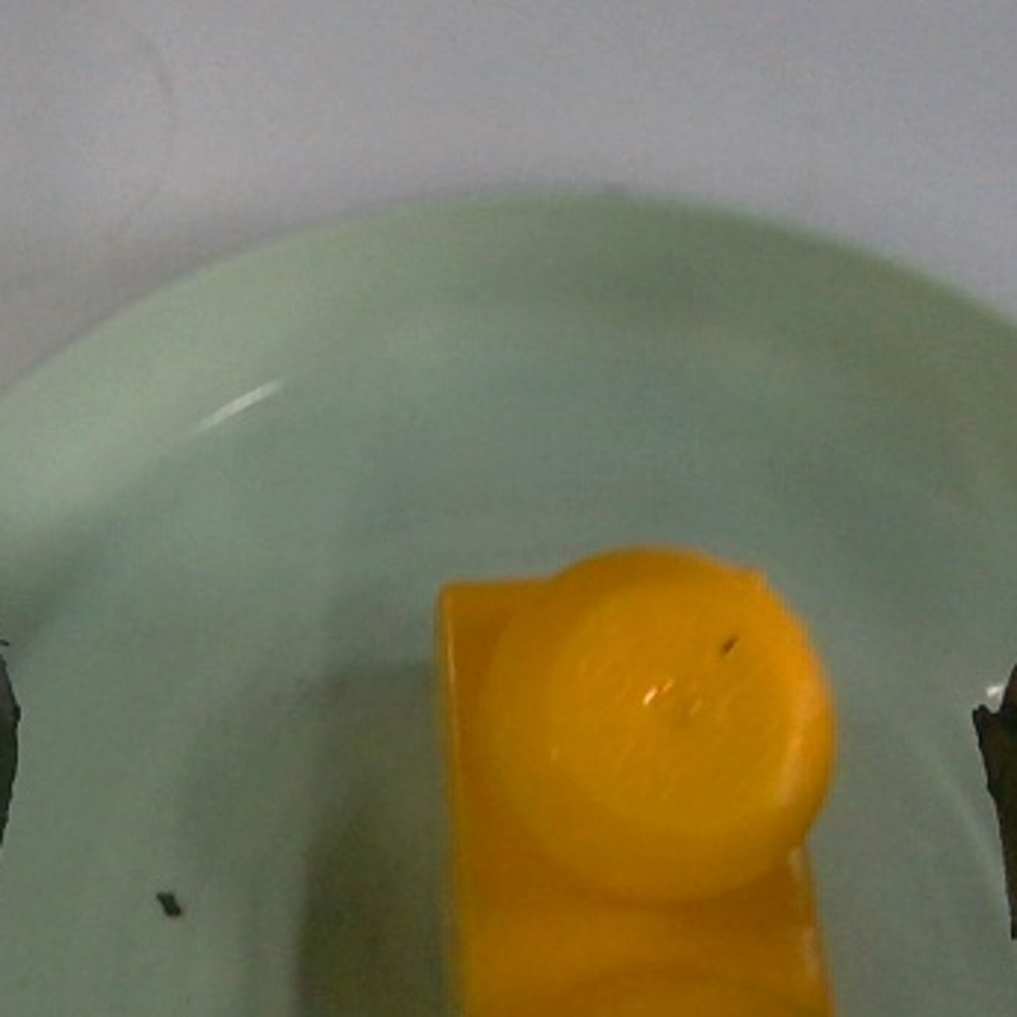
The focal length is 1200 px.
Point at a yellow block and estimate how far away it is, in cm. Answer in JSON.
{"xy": [644, 841], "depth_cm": 8.7}
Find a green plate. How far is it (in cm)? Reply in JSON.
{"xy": [160, 576], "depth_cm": 14.2}
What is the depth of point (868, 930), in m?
0.129
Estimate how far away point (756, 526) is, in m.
0.148
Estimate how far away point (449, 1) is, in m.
0.190
